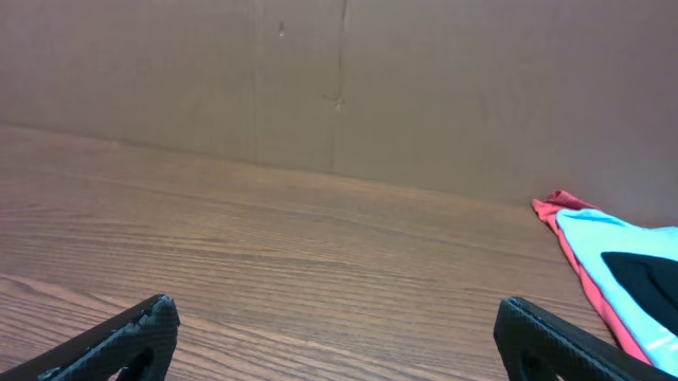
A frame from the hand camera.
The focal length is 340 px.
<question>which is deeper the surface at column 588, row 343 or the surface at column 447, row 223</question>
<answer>the surface at column 447, row 223</answer>
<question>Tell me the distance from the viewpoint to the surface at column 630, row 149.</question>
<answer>52.8 centimeters</answer>
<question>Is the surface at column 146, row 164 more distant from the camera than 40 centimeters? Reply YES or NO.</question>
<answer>YES</answer>
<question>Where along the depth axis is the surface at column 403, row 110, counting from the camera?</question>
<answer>56.8 centimeters</answer>
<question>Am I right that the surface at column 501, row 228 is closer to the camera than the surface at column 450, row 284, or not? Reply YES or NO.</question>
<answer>NO</answer>
